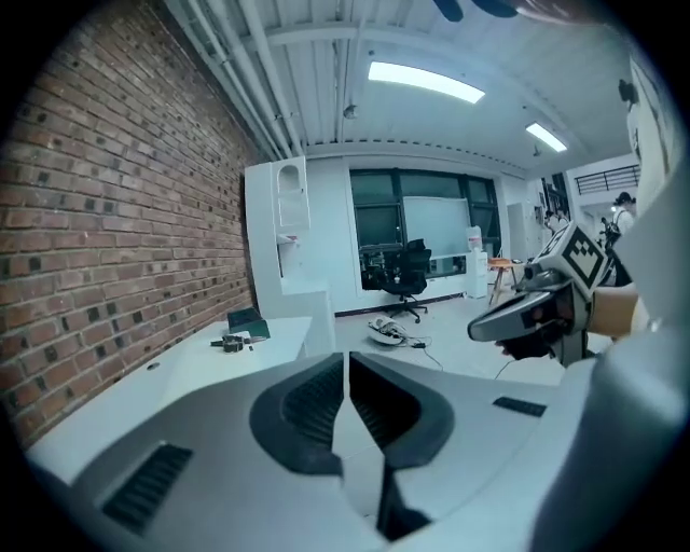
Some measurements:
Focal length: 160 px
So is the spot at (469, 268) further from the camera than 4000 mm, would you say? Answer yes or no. No
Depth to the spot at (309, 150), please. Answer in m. 2.28 m
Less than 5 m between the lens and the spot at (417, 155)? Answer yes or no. Yes
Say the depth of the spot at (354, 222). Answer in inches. 100 in
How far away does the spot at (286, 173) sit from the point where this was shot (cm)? 122 cm
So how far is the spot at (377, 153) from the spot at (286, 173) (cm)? 199 cm
